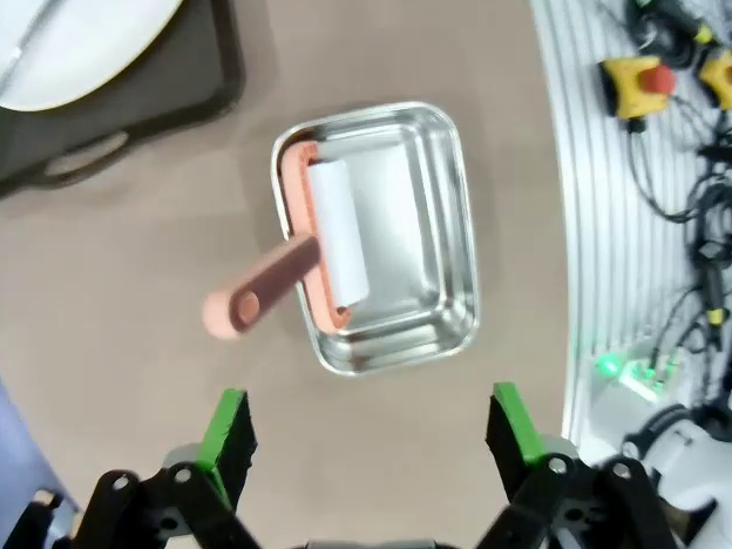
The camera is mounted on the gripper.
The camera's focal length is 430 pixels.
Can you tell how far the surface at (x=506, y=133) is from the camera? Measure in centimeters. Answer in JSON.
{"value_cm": 33.2}
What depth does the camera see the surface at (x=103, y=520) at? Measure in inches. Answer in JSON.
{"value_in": 2.8}
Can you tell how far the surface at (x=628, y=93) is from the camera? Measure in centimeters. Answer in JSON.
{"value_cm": 43.1}
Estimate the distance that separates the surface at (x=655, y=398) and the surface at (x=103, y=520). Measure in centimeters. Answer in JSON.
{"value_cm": 67.7}
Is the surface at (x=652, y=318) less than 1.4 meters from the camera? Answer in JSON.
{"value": true}
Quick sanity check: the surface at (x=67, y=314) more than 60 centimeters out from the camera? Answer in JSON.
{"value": false}
